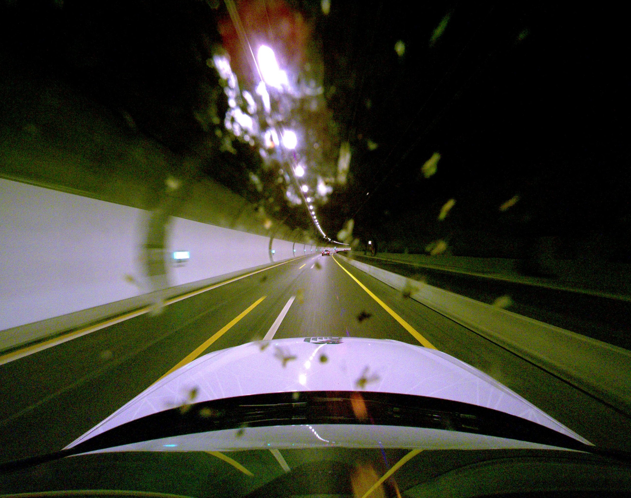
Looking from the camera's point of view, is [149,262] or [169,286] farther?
[169,286]

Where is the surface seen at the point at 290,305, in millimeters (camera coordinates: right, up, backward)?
(-818, -1592, -6567)

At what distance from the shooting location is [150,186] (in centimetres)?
828

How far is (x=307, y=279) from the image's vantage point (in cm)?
1201

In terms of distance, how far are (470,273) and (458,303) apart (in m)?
11.0

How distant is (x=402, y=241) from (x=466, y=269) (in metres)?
15.7

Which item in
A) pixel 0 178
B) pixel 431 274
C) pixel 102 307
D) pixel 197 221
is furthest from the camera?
pixel 431 274

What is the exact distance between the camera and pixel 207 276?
1304 centimetres

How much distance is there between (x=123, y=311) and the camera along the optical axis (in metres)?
5.91

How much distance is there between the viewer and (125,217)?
7787 mm

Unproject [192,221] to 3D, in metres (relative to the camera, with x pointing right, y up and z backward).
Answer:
(-6.27, 1.29, -11.63)

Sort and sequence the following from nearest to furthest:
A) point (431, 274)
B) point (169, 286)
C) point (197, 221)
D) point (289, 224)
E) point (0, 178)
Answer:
point (0, 178) < point (169, 286) < point (197, 221) < point (431, 274) < point (289, 224)

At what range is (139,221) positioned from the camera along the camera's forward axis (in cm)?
833

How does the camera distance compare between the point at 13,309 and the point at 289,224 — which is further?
the point at 289,224

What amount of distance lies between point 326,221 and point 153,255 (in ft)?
158

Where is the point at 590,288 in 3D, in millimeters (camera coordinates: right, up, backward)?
(9093, -1348, -7928)

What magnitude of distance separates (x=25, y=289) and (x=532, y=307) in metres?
11.8

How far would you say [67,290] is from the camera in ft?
19.7

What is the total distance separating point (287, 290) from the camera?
8881mm

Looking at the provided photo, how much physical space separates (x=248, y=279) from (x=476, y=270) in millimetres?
13429

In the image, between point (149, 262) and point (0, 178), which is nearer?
point (0, 178)

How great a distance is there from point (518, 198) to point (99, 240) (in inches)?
675

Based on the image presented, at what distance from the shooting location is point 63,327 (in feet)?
15.5
